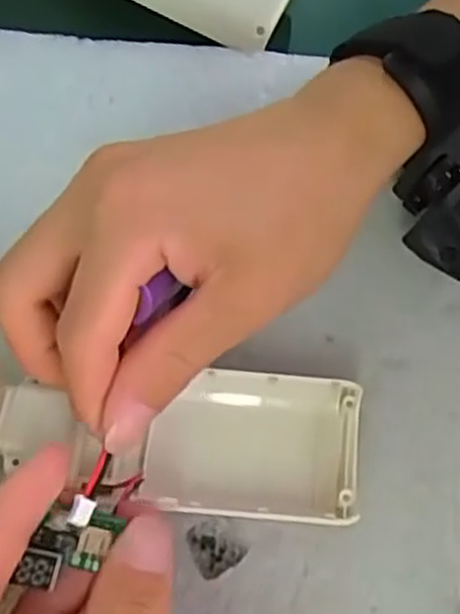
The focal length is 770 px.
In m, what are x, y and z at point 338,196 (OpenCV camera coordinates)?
(0.032, -0.033, 0.226)

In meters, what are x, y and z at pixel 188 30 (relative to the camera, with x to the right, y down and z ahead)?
(-0.019, -0.121, 0.326)

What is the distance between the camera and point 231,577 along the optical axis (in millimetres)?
268

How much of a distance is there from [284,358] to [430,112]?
0.336 feet

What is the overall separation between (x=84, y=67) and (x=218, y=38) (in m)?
0.058

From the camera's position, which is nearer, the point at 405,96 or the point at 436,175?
the point at 405,96

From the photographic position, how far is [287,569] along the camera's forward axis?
0.873 feet

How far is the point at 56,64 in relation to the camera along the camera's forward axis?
0.325m

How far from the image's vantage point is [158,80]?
1.046 feet

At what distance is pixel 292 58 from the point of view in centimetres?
32.0

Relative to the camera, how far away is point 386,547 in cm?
26.3

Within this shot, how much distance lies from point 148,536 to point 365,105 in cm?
14.0

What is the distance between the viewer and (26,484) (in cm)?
22.2

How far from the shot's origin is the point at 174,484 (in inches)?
10.13

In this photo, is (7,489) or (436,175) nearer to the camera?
(7,489)

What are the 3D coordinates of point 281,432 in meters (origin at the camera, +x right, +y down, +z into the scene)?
(0.017, 0.039, 0.261)

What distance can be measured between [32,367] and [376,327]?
12.1 centimetres

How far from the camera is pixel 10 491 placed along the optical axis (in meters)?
0.221

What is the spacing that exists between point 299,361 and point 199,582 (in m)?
0.076

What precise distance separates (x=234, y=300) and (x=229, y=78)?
5.20 inches
